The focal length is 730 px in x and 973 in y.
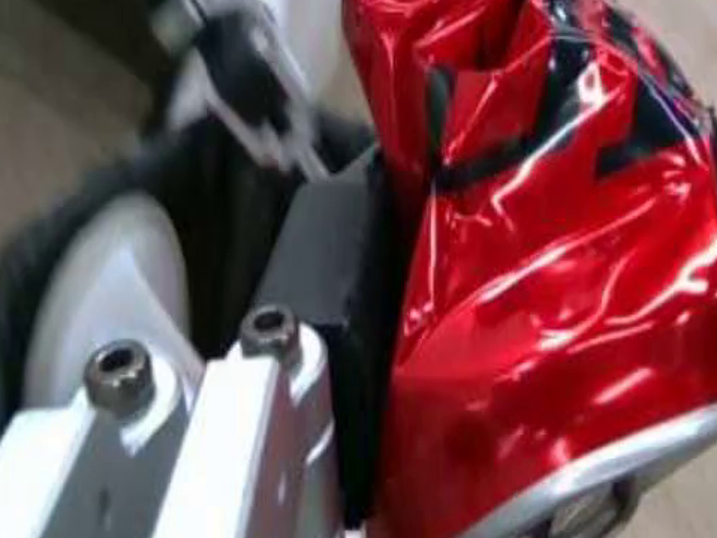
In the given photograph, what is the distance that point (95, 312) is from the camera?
337 mm

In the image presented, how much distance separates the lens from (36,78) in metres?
0.97

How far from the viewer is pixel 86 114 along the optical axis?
3.174 ft

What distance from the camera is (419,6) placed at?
0.337 feet

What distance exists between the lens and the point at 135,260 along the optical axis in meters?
0.35

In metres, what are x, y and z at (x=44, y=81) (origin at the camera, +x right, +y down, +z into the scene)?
(-0.378, -0.176, 0.969)

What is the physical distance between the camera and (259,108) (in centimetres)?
37.0

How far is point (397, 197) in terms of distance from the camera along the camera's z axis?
0.353ft

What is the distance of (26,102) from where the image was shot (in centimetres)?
94.0

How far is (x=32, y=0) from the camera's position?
1036mm
